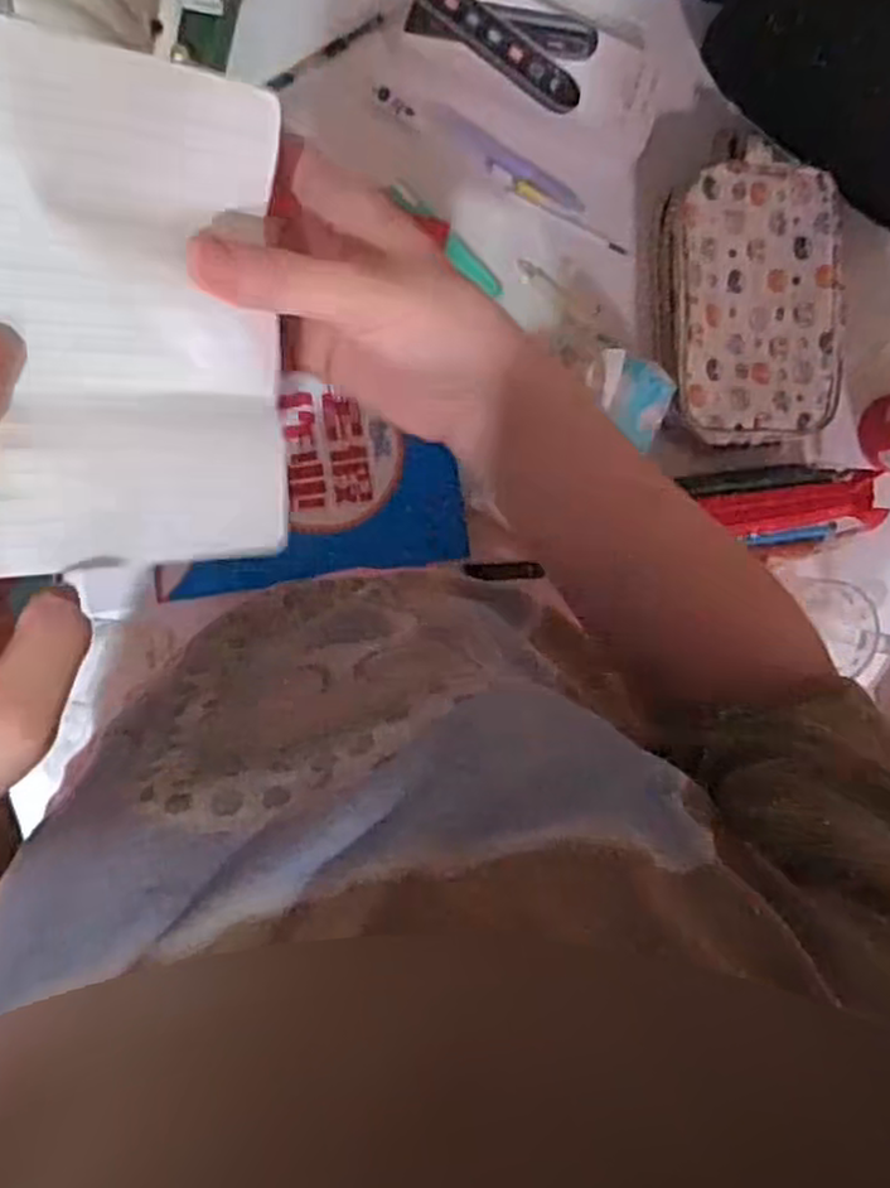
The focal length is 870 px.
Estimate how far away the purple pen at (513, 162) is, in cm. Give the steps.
Edges: (444, 123), (582, 213)
Physical size across the line of sight ≈ 12.7 cm
Size in pixels = sqrt((582 - 444)^2 + (213 - 123)^2) = 165 px
Depth = focal length * physical size / size in pixels = 870 * 12.7 / 165 = 67.0 cm
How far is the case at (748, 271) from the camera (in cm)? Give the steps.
Edges: (746, 131), (744, 446)
Physical size across the line of sight ≈ 24.4 cm
Size in pixels = sqrt((746 - 744)^2 + (446 - 131)^2) = 315 px
Depth = focal length * physical size / size in pixels = 870 * 24.4 / 315 = 67.4 cm
